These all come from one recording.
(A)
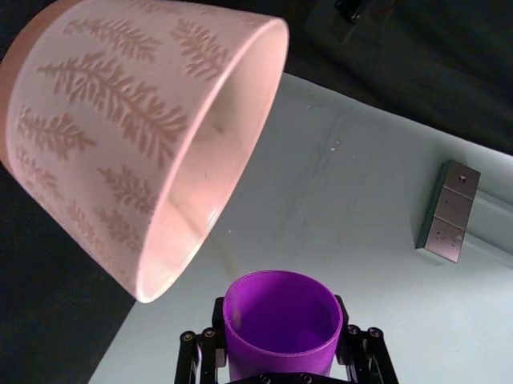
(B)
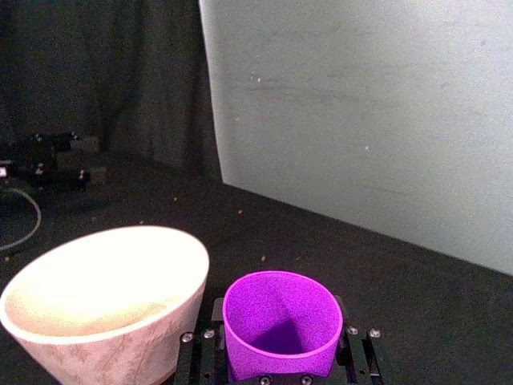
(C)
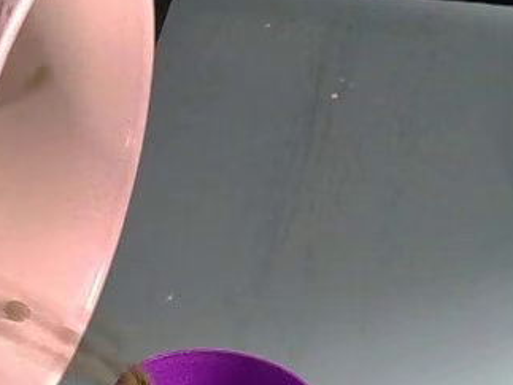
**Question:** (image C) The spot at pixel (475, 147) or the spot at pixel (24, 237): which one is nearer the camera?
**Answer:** the spot at pixel (24, 237)

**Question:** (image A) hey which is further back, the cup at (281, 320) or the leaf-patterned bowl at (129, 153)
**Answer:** the cup

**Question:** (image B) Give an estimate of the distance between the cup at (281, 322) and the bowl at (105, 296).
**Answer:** 18.7 cm

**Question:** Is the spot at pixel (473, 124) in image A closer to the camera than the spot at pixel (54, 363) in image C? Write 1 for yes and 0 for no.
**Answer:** 0

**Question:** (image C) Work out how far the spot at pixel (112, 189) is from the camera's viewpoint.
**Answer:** 22.0 cm

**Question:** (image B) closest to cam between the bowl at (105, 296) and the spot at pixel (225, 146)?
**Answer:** the bowl at (105, 296)

